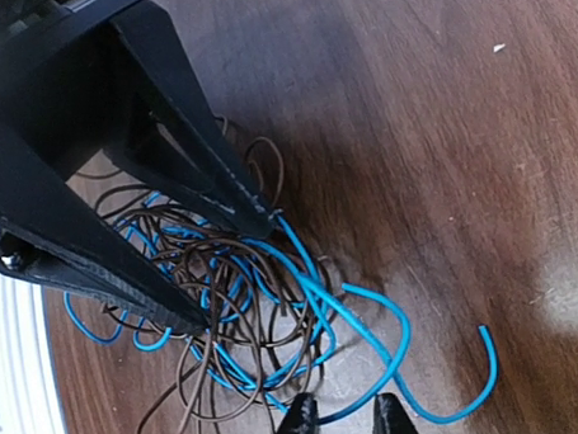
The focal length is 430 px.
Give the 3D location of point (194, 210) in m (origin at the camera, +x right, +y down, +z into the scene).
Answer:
(-0.033, -0.002, 0.147)

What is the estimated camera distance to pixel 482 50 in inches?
5.34

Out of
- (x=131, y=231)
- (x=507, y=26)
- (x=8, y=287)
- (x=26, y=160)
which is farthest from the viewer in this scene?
(x=8, y=287)

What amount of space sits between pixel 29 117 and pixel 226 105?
102 mm

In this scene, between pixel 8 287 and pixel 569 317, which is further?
pixel 8 287

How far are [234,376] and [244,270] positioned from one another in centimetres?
4.3

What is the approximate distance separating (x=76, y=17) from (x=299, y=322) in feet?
0.408

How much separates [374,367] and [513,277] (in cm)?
5.5

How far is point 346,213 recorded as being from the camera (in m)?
0.153

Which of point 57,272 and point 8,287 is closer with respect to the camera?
point 57,272

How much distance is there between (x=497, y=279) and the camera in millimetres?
123

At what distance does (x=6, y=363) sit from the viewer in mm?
268

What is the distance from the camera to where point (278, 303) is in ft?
0.528

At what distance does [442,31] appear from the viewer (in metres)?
0.144

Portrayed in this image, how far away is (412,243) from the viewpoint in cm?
13.9

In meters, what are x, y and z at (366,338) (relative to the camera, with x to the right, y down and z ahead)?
(0.025, 0.040, 0.138)

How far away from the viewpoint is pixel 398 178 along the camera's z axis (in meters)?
0.145

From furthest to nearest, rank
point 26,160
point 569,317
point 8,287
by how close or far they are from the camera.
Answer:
1. point 8,287
2. point 569,317
3. point 26,160

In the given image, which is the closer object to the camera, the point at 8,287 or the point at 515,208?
the point at 515,208

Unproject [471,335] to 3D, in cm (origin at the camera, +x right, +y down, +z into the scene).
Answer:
(5.7, 3.8, 12.4)

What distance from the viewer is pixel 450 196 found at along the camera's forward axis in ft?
0.443

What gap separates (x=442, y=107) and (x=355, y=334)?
8.5 cm

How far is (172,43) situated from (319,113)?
6.8cm
